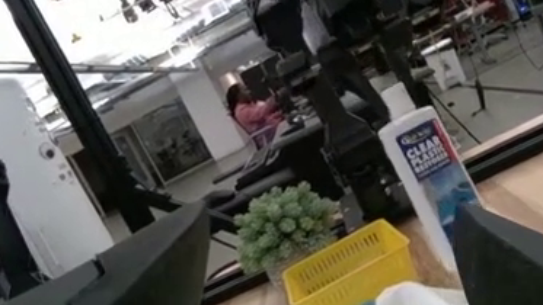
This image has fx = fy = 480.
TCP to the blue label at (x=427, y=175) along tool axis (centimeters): 31
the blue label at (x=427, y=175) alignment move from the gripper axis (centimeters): 12 to the right and 13 down
